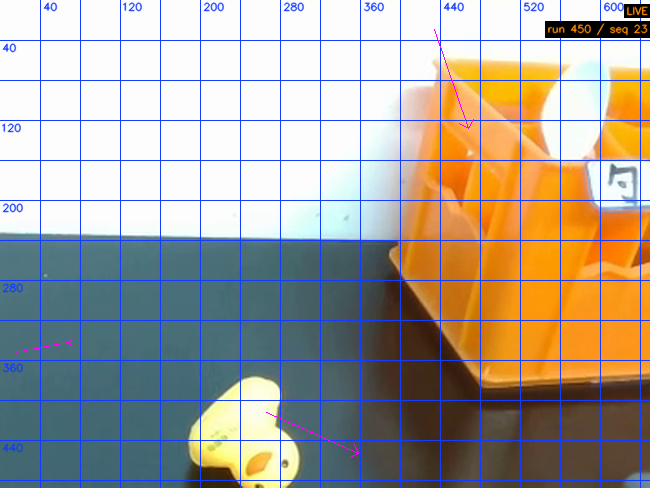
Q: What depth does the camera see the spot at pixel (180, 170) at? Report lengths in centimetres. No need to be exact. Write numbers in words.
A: Sixty-two centimetres
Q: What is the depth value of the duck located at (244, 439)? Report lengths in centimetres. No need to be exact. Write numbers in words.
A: Forty-four centimetres
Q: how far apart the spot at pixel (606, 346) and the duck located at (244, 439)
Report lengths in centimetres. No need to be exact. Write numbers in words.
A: Twenty-three centimetres
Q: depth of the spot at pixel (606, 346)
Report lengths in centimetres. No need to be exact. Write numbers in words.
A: Fifty-six centimetres
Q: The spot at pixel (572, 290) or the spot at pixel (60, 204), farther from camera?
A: The spot at pixel (60, 204)
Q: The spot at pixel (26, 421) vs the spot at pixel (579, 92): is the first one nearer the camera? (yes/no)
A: Yes
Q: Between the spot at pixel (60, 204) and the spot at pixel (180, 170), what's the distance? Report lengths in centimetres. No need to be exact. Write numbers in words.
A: Seven centimetres
